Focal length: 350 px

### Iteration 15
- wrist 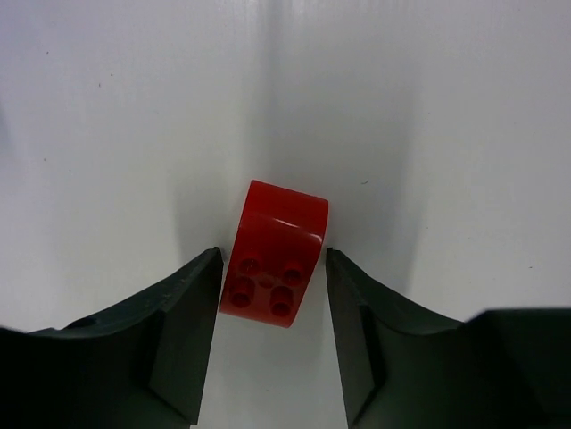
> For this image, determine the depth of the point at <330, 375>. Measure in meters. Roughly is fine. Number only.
0.18

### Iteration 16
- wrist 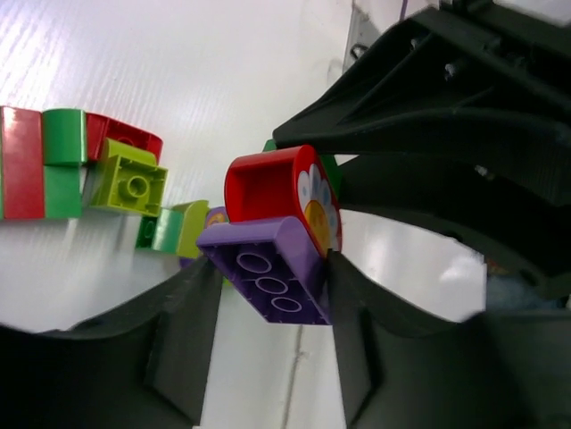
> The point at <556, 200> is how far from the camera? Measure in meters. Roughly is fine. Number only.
0.09
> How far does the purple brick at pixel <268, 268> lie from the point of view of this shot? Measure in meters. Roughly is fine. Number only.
0.13

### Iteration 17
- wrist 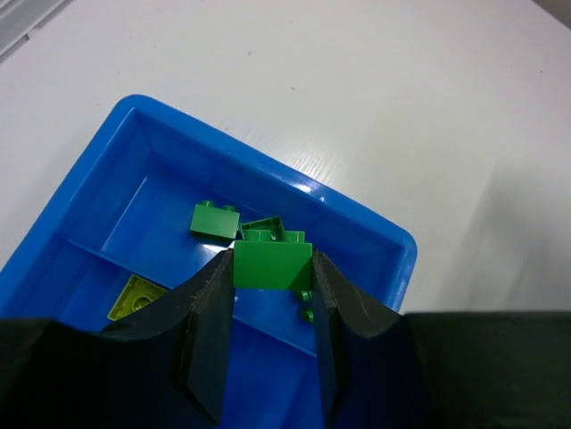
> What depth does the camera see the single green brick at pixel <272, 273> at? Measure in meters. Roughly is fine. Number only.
0.14
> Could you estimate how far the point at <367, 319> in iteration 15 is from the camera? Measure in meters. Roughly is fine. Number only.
0.08
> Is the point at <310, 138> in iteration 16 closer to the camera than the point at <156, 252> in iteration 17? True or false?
true
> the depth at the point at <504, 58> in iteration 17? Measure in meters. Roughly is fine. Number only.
0.38
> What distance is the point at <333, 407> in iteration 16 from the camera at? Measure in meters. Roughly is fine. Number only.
0.41
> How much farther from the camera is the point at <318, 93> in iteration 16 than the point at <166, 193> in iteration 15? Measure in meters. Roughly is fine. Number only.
0.30
